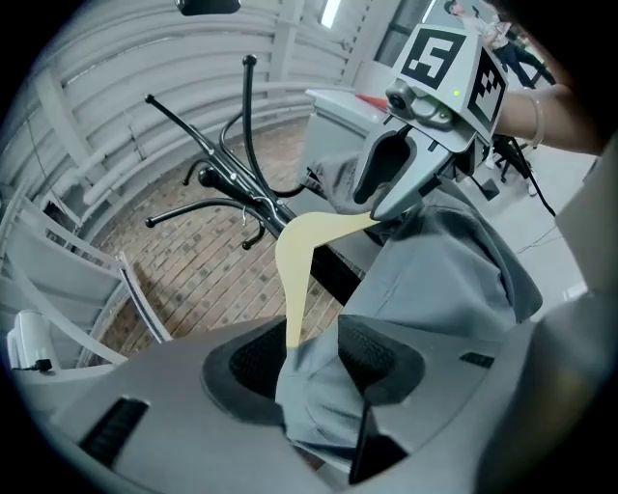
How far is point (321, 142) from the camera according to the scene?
1.244ft

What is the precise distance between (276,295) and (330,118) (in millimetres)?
698

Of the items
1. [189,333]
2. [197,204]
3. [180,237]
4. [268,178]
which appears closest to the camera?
[197,204]

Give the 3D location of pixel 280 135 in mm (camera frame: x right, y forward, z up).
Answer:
(-306, 1258, 1120)

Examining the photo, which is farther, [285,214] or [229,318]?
[229,318]

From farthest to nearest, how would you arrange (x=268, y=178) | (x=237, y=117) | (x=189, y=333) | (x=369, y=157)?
(x=268, y=178) > (x=189, y=333) > (x=237, y=117) > (x=369, y=157)

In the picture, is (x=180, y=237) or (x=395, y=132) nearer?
(x=395, y=132)

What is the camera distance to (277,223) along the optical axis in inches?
9.00

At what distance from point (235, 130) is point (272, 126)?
45.4cm

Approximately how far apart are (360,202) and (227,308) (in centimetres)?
67.7

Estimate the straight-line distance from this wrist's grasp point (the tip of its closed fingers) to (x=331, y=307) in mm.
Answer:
632

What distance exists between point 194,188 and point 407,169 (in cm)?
113.0

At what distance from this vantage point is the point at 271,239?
762 mm

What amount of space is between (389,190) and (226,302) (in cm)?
71.3

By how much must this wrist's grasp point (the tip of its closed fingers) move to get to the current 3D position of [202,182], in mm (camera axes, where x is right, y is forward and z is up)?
(-118, 11, 117)

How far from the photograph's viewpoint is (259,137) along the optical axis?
1171 millimetres

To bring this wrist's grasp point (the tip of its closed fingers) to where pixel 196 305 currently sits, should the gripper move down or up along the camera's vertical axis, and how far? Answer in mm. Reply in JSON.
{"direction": "down", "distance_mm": 219}

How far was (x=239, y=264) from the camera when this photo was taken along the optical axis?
26.16 inches

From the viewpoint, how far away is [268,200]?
22.6 centimetres

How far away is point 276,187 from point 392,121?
2.963 feet

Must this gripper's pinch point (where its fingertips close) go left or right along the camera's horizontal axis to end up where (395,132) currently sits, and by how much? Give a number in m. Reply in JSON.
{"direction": "right", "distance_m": 0.081}

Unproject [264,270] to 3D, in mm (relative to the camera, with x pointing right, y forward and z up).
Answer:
(-226, 682, -122)

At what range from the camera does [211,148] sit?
25.2 centimetres

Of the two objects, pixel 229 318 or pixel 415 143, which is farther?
pixel 229 318

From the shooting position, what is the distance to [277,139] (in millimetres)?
1214

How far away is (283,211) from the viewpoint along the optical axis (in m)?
0.228

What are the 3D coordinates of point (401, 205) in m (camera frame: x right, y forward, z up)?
(0.089, 0.127, 0.039)
